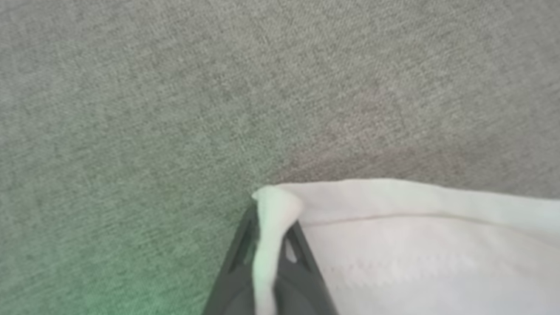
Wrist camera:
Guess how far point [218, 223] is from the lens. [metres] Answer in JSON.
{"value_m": 0.10}
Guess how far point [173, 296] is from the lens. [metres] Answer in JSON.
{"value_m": 0.10}
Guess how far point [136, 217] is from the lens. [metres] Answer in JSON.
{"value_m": 0.10}
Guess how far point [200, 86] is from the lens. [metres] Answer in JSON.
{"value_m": 0.11}
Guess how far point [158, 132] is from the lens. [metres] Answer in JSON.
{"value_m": 0.11}
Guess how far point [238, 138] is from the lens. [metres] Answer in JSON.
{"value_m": 0.11}
